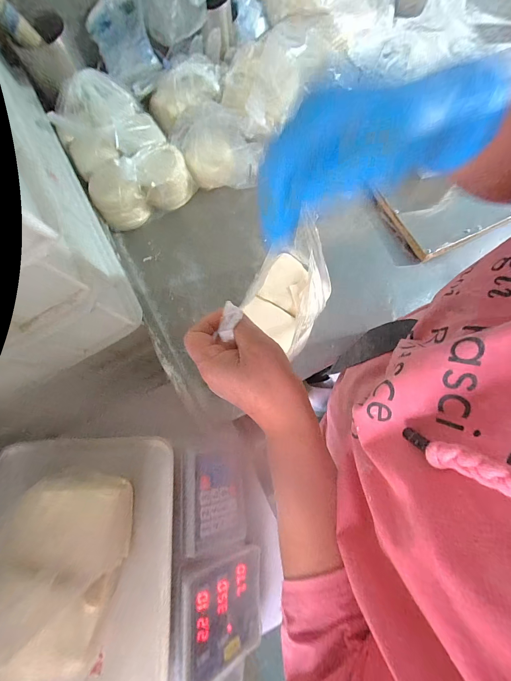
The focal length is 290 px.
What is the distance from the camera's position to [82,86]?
0.510 metres

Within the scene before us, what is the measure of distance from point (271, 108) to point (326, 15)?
29.5cm

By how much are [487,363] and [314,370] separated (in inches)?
14.01

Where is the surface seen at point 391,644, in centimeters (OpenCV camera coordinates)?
(6.6, 14.9, 14.2)

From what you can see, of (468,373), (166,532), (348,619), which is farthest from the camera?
(166,532)

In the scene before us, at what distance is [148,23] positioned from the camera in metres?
0.570

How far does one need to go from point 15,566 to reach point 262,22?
1.042 metres

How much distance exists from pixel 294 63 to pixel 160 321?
0.607 metres

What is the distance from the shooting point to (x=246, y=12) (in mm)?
635

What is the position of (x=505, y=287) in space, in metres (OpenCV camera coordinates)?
(0.153, -0.032, 0.178)

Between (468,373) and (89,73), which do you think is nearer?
(468,373)

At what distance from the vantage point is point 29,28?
50.6 cm

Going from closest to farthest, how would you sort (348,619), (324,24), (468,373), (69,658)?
(468,373) < (348,619) < (69,658) < (324,24)

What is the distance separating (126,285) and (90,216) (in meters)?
0.142

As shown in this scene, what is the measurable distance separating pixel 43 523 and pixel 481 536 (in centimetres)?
39.1

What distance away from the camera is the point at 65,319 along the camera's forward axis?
306 millimetres

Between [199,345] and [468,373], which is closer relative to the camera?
[468,373]

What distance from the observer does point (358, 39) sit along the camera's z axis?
26.36 inches

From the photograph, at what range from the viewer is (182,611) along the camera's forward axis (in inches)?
14.02

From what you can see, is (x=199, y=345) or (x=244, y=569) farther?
(x=244, y=569)

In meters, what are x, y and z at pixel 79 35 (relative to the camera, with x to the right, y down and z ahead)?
(-0.347, -0.603, 0.575)

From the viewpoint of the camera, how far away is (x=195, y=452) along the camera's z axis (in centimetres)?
41.2

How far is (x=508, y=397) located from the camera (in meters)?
0.140
